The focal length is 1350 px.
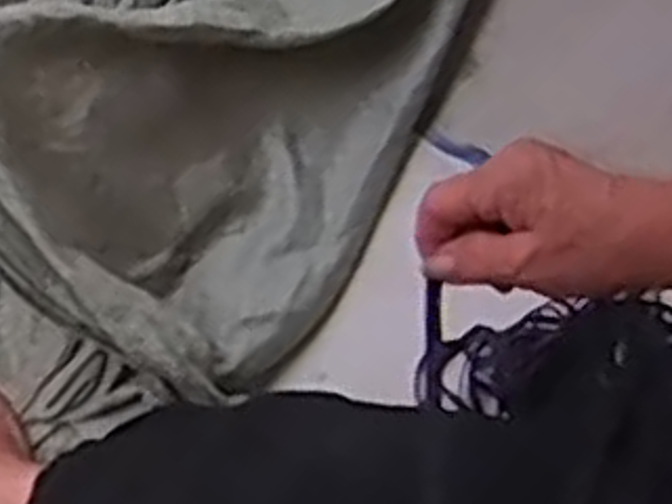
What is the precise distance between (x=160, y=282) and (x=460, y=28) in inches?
13.21

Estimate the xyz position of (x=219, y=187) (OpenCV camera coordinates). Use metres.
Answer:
(-0.089, -0.050, 1.046)

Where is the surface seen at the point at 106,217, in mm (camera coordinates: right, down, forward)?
(-166, -26, 996)

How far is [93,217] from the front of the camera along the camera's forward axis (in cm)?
99.0

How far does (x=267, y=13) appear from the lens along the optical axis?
1.047 meters

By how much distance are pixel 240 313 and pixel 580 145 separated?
32.4 cm

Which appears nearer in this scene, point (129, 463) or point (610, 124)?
point (129, 463)

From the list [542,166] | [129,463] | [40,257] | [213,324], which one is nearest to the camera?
[542,166]

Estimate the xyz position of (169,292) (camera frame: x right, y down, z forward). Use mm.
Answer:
(-125, 30, 1029)

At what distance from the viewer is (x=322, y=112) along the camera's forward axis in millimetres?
1076

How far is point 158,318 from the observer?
36.87 inches

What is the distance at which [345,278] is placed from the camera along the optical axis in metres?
1.050

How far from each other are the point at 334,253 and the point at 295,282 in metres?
0.043

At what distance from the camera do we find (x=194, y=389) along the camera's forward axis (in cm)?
92.8

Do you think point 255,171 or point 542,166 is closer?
point 542,166

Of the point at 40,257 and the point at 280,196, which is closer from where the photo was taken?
the point at 40,257

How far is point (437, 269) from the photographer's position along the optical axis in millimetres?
588

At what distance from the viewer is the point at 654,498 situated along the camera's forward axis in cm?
59.3

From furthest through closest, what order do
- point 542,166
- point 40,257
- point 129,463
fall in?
point 40,257, point 129,463, point 542,166

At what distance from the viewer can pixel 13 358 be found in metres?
1.039

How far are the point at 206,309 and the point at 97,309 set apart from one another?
125 millimetres

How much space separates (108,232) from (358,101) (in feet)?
0.749

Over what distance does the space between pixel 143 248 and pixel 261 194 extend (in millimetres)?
104
